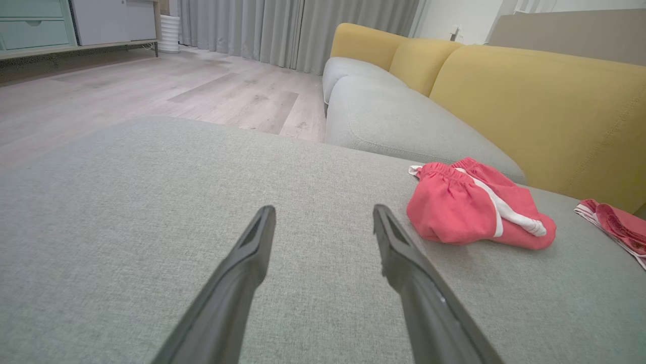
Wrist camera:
How much farther into the scene does the floor at column 152, row 90 lie than the surface at column 495, row 300? Spell it out. one hundred thirty-seven centimetres
Please compute the straight-line distance between the curtains at column 282, row 25 and the floor at column 152, row 90. Spell it out. two hundred twenty-seven centimetres
So how far is the surface at column 479, row 263 from the surface at column 406, row 21? Spell it out. three hundred eighty centimetres
Distance of the curtains at column 282, row 25 from the lens? Spell it out. three hundred seventeen centimetres
Where along the depth axis is the surface at column 300, row 313, counting from the camera? Spell it out. eighteen centimetres
How do the surface at column 406, row 21 and the surface at column 251, row 105 compare, which is closer to the camera? the surface at column 251, row 105
What's the depth to the surface at column 342, row 202? Spell it out. twenty-nine centimetres
the depth at the surface at column 319, row 304? Spell it out. nineteen centimetres
